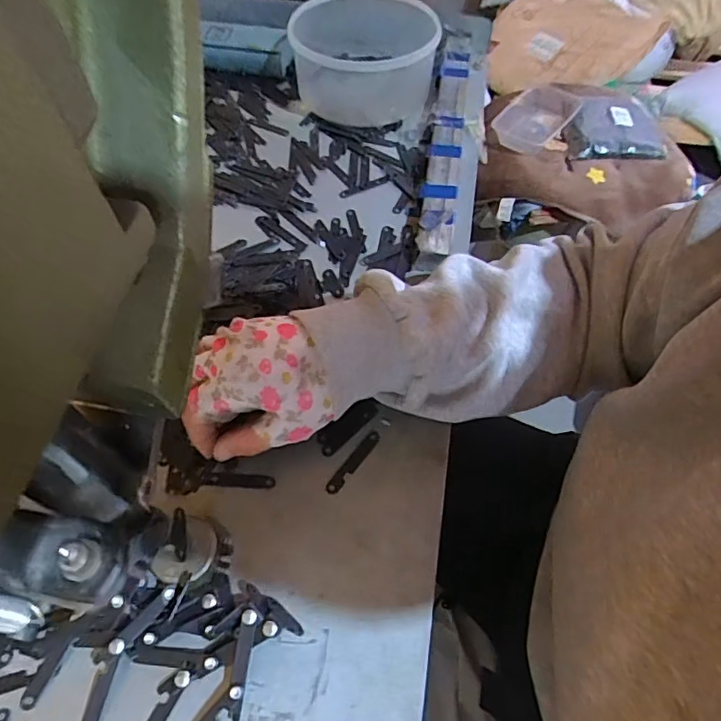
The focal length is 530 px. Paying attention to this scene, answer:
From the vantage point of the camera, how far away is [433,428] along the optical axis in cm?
37.1

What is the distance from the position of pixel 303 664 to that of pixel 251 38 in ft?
2.014

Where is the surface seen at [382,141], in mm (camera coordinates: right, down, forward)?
(23, -223, 539)

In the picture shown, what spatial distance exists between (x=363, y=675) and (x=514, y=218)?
33.00 inches

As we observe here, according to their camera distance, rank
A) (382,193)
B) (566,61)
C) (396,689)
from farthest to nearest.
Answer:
1. (566,61)
2. (382,193)
3. (396,689)

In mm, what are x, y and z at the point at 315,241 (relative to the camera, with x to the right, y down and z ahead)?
(-39, -104, 462)

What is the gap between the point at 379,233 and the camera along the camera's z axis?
0.466m

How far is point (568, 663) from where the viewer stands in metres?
0.289

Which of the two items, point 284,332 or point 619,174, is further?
point 619,174

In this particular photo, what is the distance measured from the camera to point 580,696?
276 millimetres

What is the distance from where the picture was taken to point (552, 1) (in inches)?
72.79

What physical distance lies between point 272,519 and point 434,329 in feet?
0.519

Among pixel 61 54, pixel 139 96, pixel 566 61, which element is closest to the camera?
pixel 61 54

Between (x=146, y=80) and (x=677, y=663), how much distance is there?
1.044 feet

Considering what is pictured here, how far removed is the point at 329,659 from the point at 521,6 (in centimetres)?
213.7

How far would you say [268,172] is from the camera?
20.07 inches

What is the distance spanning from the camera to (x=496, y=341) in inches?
13.08

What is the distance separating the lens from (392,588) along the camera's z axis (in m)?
0.318

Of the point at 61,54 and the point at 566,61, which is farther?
the point at 566,61

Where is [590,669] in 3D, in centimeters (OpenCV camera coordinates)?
(11.7, 15.7, 27.0)

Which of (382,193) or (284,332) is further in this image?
(382,193)

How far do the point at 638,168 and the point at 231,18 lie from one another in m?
0.732

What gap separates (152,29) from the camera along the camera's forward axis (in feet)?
0.484
